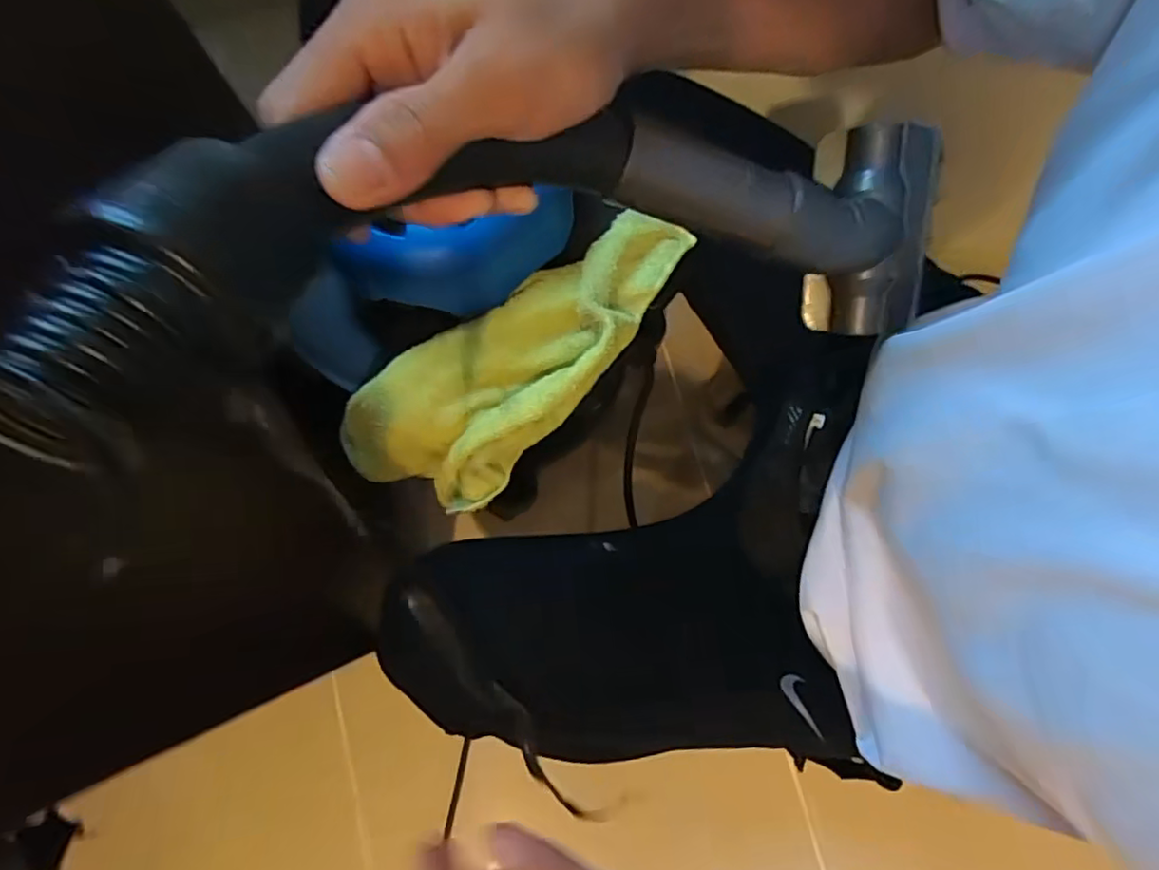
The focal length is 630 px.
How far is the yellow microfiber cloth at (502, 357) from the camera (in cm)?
46.6
